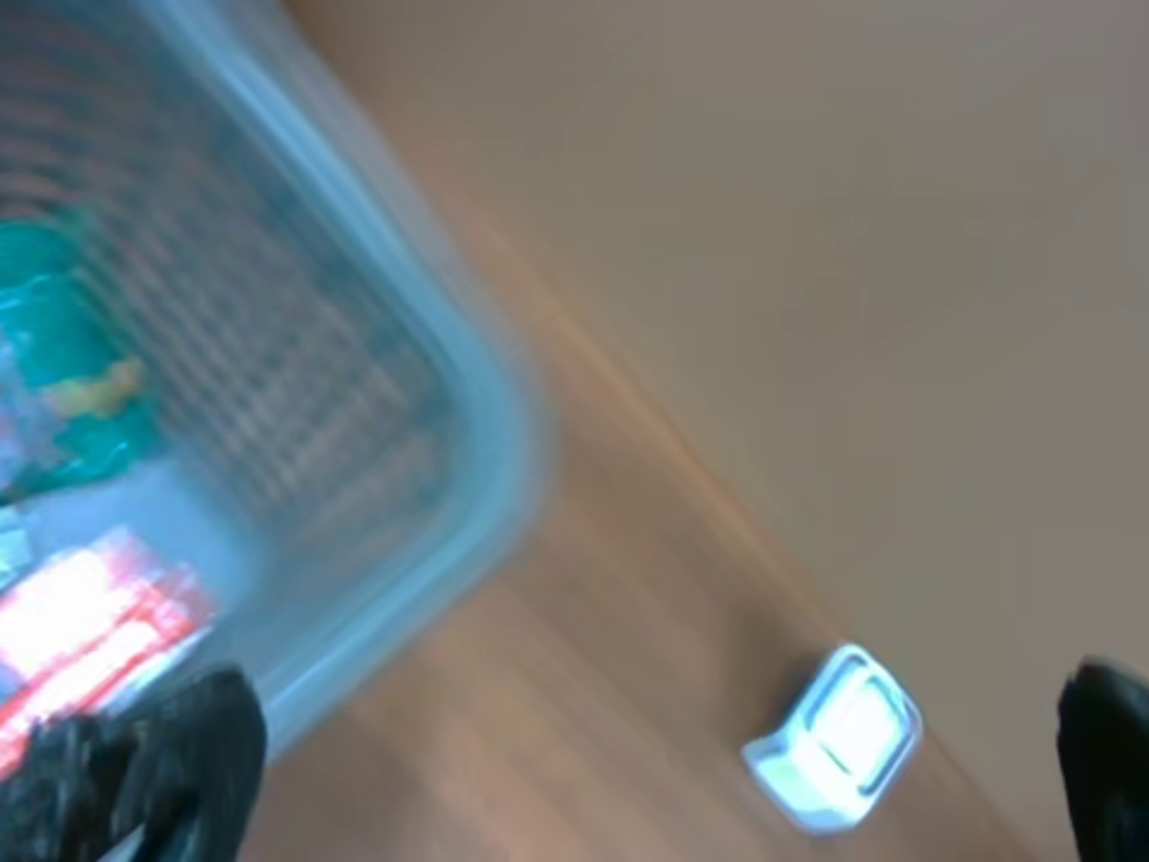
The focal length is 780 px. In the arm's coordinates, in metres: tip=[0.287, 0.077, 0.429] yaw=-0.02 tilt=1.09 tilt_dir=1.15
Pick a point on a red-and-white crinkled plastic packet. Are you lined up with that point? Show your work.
Red-and-white crinkled plastic packet: pixel (70, 642)
Spot straight below the gripper: (156, 811)
Gap right in the image ~ -0.063 m
Gap up in the image ~ 0.072 m
Image right, in the arm's axes = (cos(yaw), sin(yaw)) = (cos(-0.02), sin(-0.02)) = (1.000, -0.020)
Image up, in the arm's axes = (-sin(yaw), cos(yaw)) = (0.020, 1.000)
Move = gap right * image right + gap up * image up = -0.063 * (1.000, -0.020) + 0.072 * (0.020, 1.000) = (-0.062, 0.073) m
New position = tip + move = (0.287, 0.077) + (-0.062, 0.073) = (0.225, 0.150) m
Length of the move = sqrt((-0.062)**2 + 0.073**2) = 0.096 m
Lined up (within 0.02 m)? 0.096 >= 0.02, so no
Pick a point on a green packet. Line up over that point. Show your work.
Green packet: pixel (27, 422)
Spot straight below the gripper: (156, 811)
Gap right in the image ~ -0.115 m
Gap up in the image ~ 0.175 m
Image right, in the arm's axes = (cos(yaw), sin(yaw)) = (cos(-0.02), sin(-0.02)) = (1.000, -0.020)
Image up, in the arm's axes = (-sin(yaw), cos(yaw)) = (0.020, 1.000)
Move = gap right * image right + gap up * image up = -0.115 * (1.000, -0.020) + 0.175 * (0.020, 1.000) = (-0.112, 0.177) m
New position = tip + move = (0.287, 0.077) + (-0.112, 0.177) = (0.175, 0.254) m
Length of the move = sqrt((-0.112)**2 + 0.177**2) = 0.209 m
Already lined up (within 0.02 m)? 0.209 >= 0.02, so no
